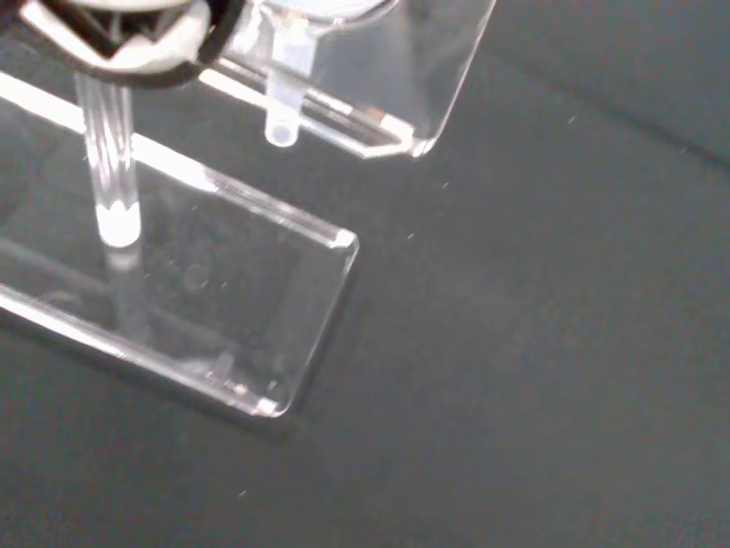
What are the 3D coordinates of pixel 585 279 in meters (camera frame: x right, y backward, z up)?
(0.116, -0.374, -0.002)

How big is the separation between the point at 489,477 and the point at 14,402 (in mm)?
201

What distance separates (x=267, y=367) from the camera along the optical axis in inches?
12.14

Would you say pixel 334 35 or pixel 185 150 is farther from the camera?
pixel 185 150

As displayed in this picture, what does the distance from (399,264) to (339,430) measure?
0.296ft

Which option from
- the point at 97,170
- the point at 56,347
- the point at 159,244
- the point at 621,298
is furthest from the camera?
the point at 621,298

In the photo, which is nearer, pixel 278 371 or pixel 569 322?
pixel 278 371

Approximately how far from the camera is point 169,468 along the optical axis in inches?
11.07

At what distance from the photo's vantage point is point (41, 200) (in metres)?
0.32

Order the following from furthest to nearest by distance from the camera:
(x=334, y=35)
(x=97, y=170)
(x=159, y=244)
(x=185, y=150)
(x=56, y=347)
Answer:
(x=185, y=150) > (x=159, y=244) > (x=56, y=347) > (x=97, y=170) > (x=334, y=35)

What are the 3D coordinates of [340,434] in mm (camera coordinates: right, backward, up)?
(-12, -305, -70)

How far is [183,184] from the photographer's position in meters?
0.34

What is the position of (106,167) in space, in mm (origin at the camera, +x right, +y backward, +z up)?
(-97, -259, 40)

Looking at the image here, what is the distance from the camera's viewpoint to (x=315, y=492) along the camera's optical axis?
0.29 metres

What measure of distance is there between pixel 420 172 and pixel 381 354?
0.11m

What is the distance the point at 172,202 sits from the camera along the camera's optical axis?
0.33m

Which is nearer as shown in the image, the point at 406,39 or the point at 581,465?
the point at 406,39

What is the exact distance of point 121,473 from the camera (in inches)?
10.86

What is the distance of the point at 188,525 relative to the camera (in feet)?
0.90

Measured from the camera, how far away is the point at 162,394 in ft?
0.96

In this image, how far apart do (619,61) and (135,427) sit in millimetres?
368

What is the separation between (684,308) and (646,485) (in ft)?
0.34

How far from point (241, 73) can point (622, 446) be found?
27.3 cm
